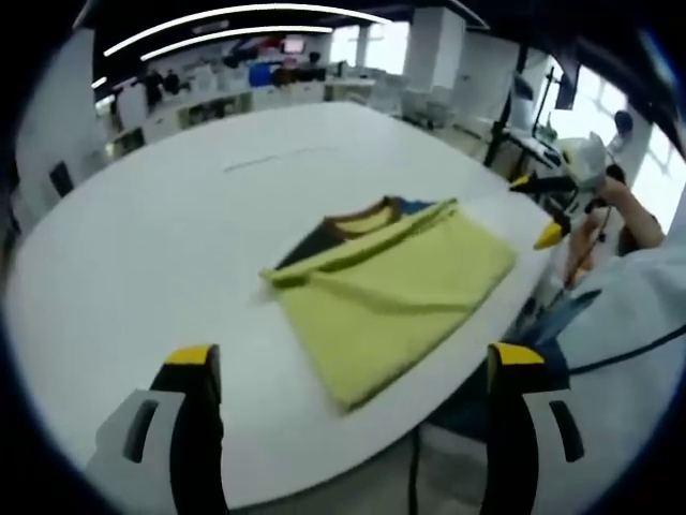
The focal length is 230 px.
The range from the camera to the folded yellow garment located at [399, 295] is 259 mm.
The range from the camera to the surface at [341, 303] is 246 mm.
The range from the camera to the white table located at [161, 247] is 273 mm.
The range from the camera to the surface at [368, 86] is 2320 mm.
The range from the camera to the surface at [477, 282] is 284 mm.
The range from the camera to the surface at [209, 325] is 209 mm.
